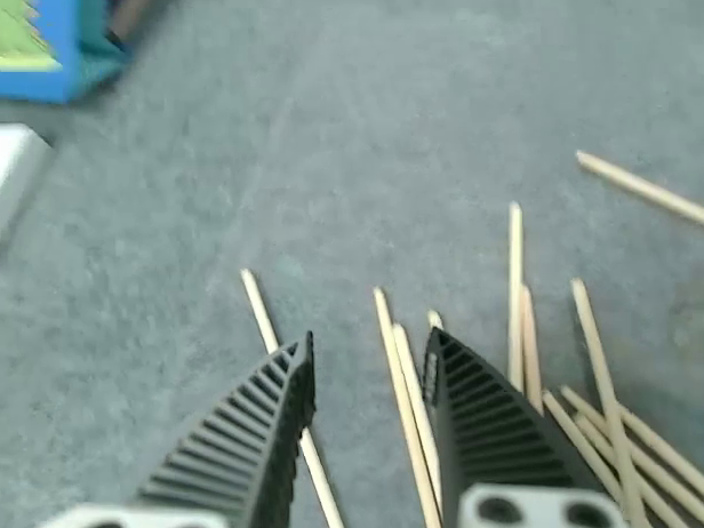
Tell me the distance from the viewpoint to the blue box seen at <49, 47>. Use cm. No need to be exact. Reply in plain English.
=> The distance between the lens and the blue box seen at <49, 47> is 35 centimeters.
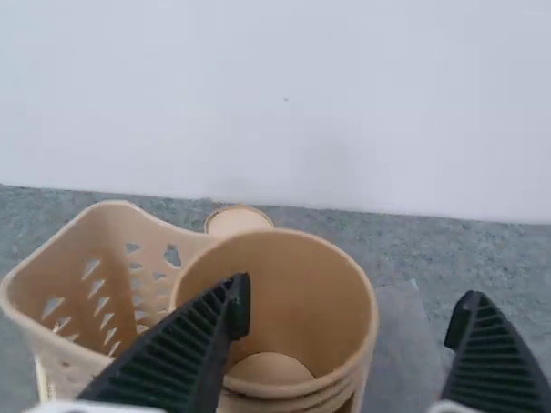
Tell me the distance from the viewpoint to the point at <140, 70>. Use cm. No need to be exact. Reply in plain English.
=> The distance between the lens and the point at <140, 70> is 37 centimeters.
